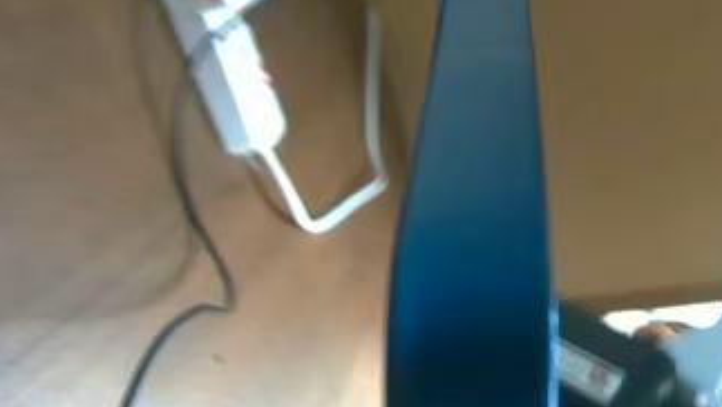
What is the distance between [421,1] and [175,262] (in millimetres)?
509

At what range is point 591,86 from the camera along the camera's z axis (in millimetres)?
834

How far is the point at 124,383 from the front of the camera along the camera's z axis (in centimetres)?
42.6

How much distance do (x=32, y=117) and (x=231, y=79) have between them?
161 mm

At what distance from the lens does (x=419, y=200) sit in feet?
0.212

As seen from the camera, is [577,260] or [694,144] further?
[577,260]

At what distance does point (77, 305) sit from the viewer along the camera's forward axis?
1.335 feet

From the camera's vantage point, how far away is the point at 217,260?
52.9 cm

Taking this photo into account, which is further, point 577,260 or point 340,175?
point 577,260

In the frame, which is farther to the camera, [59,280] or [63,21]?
[63,21]

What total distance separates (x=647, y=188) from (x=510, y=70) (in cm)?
84.8

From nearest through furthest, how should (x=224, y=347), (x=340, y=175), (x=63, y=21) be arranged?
(x=63, y=21), (x=224, y=347), (x=340, y=175)

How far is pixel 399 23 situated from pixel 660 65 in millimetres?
316

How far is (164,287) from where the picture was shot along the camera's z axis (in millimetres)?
473

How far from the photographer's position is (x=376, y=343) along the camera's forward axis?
0.746m

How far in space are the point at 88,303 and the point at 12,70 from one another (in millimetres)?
124

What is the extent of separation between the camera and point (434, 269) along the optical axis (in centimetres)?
5.9

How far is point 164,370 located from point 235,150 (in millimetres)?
179

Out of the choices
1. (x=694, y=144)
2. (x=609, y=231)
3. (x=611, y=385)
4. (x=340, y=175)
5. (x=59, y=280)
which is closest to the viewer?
(x=611, y=385)

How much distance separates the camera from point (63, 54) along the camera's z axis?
0.436m

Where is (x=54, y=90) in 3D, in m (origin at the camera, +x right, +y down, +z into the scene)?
(-0.160, -0.060, 0.424)

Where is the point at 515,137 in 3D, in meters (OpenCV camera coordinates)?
(0.015, -0.007, 0.071)

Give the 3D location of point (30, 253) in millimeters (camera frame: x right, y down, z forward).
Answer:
(-158, 25, 388)
